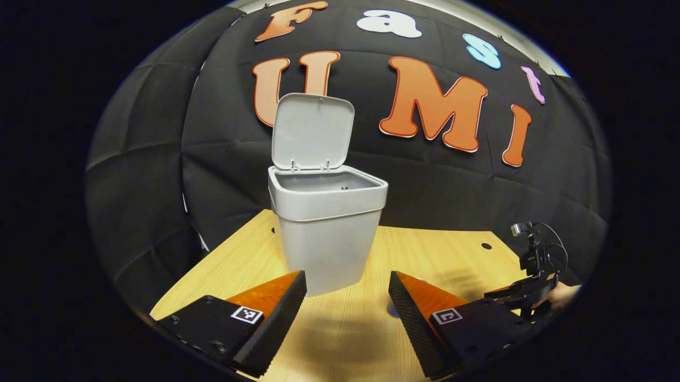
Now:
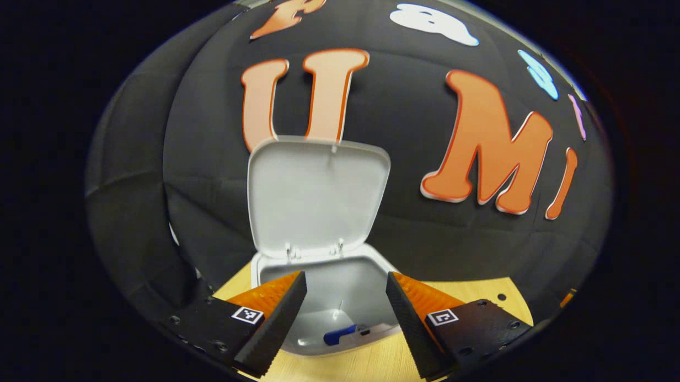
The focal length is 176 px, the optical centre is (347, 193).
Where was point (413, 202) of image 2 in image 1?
[378, 141]
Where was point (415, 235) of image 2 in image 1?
[384, 168]
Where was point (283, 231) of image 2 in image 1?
[290, 152]
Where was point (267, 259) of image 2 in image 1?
[278, 170]
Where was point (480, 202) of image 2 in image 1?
[428, 138]
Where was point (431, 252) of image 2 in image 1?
[401, 184]
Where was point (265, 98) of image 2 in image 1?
[273, 82]
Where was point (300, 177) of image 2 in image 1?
[303, 115]
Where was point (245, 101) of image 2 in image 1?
[256, 86]
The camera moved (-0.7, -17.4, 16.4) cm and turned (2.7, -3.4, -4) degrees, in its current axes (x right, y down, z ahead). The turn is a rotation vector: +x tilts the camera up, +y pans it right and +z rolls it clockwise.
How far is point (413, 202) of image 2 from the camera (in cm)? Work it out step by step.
Same point in image 1: (378, 141)
Lens distortion: too large to triangulate
Estimated depth ~ 35.8 cm
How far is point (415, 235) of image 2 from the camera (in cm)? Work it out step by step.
Same point in image 1: (384, 168)
Lens distortion: too large to triangulate
Estimated depth ~ 39.8 cm
